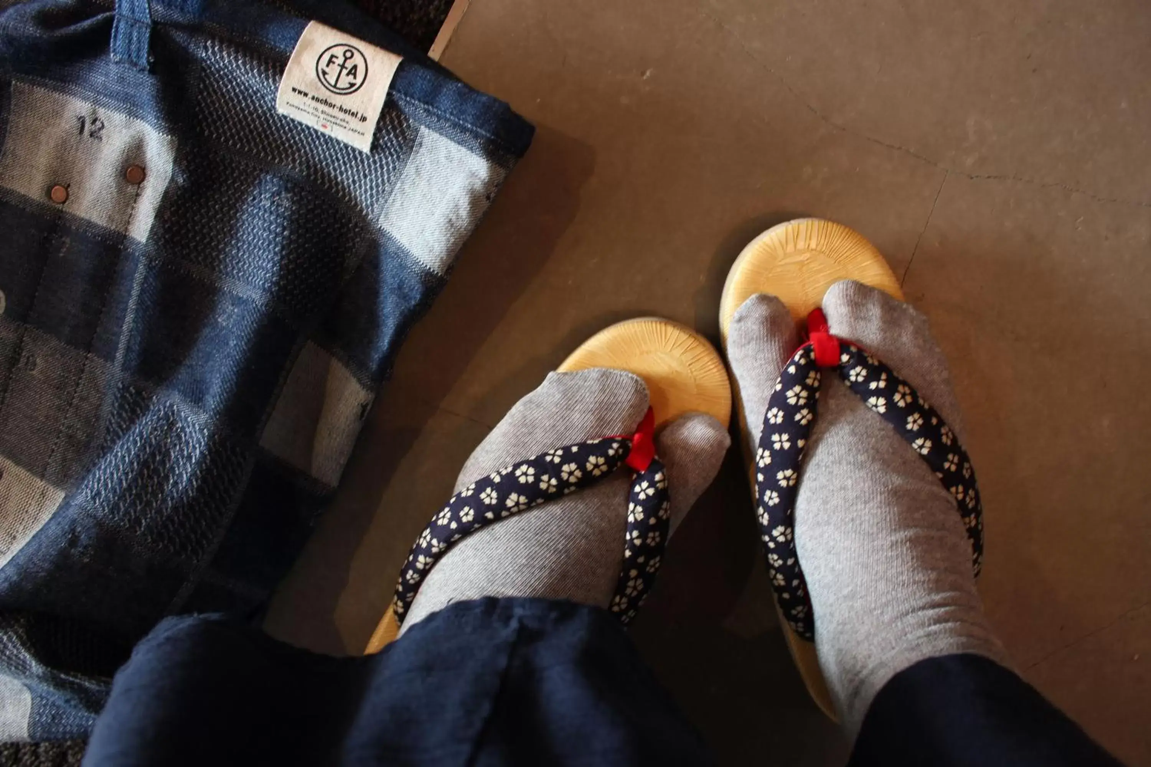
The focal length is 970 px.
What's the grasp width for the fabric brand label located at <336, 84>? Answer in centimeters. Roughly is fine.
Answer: 5 centimeters
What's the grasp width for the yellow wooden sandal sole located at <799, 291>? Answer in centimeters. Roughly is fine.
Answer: 10 centimeters
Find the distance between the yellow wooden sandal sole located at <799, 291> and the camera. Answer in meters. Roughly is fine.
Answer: 0.51 meters
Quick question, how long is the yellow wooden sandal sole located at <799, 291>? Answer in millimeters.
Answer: 249 millimeters
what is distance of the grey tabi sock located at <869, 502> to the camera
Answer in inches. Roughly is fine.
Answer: 18 inches
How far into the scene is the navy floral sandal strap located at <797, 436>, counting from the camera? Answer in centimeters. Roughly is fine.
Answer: 47 centimeters
